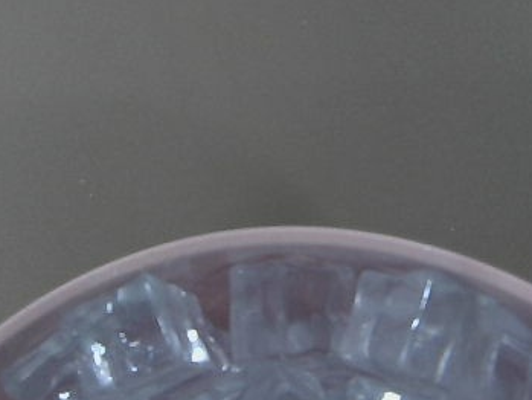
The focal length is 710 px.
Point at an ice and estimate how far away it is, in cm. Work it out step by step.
Location: (288, 306)
Edge pixels: (230, 310), (348, 310)
Apparent size = 348 - 230 = 118 px
Physical size: about 2.8 cm
Depth = focal length * physical size / apparent size = 710 * 2.8 / 118 = 16.8 cm
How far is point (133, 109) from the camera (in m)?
0.248
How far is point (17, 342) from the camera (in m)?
0.167
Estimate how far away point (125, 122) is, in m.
0.247
